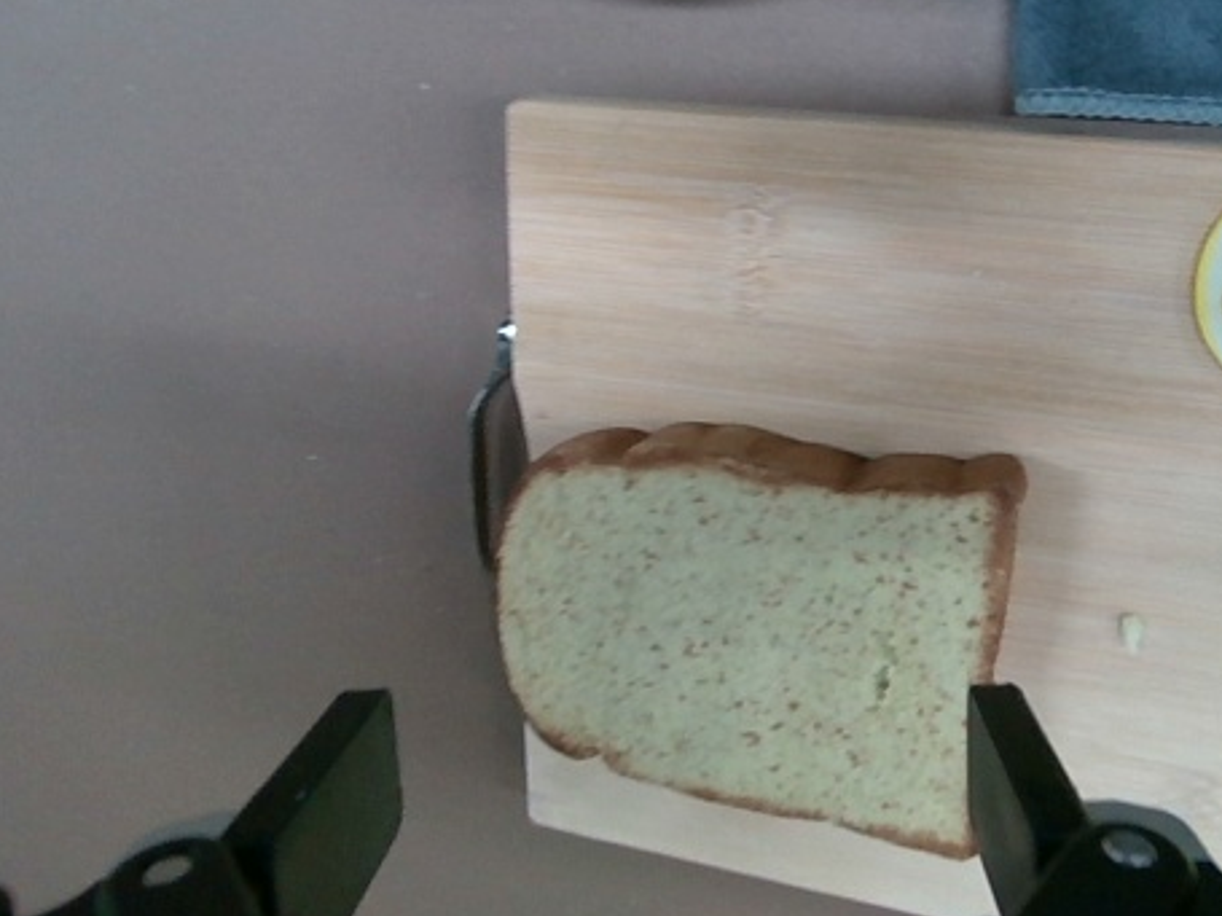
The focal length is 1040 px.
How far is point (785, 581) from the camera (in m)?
0.277
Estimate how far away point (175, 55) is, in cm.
30.7
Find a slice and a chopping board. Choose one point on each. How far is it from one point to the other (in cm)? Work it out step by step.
Slice: at (750, 613), depth ≈ 28.3 cm
Chopping board: at (874, 286), depth ≈ 26.4 cm
Offset in the image plane ≈ 9.4 cm
Depth offset = 28.3 − 26.4 = 1.9 cm
Total distance = √(offset in the image plane² + depth offset²) = √(9.4² + 1.9²) = 9.6 cm
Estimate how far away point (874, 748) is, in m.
0.285
